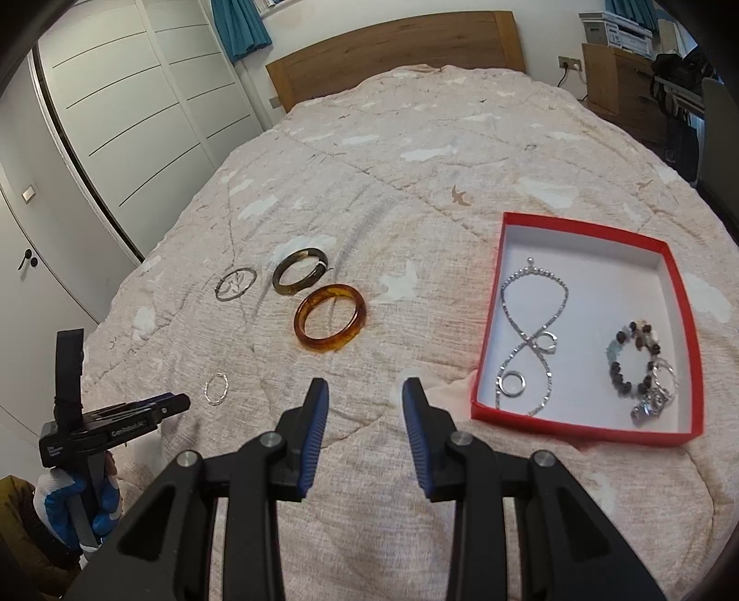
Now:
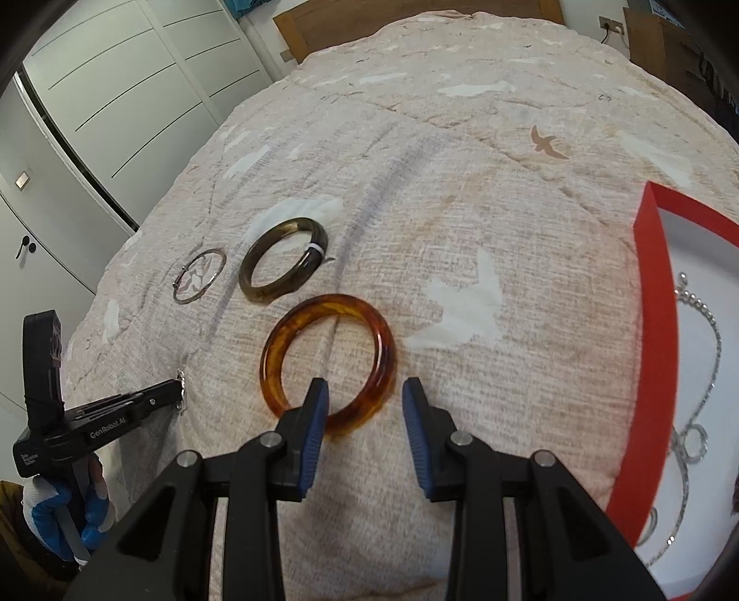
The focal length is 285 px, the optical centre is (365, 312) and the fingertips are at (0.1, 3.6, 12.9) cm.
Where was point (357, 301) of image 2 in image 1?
[346, 287]
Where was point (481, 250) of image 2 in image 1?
[408, 260]
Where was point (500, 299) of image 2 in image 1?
[416, 280]
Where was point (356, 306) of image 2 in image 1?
[345, 289]
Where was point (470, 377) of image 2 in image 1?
[400, 313]
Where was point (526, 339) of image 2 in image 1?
[428, 296]
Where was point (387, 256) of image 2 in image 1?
[361, 266]
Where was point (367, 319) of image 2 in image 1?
[352, 294]
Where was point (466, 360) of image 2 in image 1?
[398, 307]
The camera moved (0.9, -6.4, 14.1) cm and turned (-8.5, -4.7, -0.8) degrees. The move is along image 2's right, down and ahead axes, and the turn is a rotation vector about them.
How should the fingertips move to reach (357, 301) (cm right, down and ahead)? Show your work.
In image 1: (346, 287)
Lens distortion: small
Without the rotation = (346, 287) rotated by (8.5, 4.7, 0.8) degrees = (370, 243)
Disparity in y = 243 − 301 = -58 px
Pixels from centre = 243 − 312 = -69 px
Depth = (focal length × move down − pixels from centre × move ahead) ÷ disparity = (285 × (-6.4) − (-69) × 14.1) ÷ (-58) = (-1824 − (-972.9)) ÷ (-58) = -851.1 ÷ (-58) = 14.7 cm
Right of the camera = (x − centre x) × depth ÷ focal length = (357 − 365) × 14.7 ÷ 285 = -0.4 cm
Down from the camera = (y − centre y) × depth ÷ focal length = (301 − 312) × 14.7 ÷ 285 = -0.6 cm
From the fingertips = (right, down, depth) − fingertips = (-0.4, -0.6, 14.7) − (0.1, 3.6, 12.9) = (-0.5, -4.2, 1.8) cm
If I closed now, would that point be between the fingertips? no
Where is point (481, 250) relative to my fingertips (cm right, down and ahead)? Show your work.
In image 1: (408, 260)
Lens distortion: too large to triangulate
Depth ≈ 14.1 cm
Right of the camera ≈ 6.2 cm
Down from the camera ≈ -3.3 cm
From the fingertips = (right, down, depth) − fingertips = (6.2, -3.3, 14.1) − (0.1, 3.6, 12.9) = (6.1, -6.9, 1.2) cm
If I closed now, would that point be between the fingertips? no
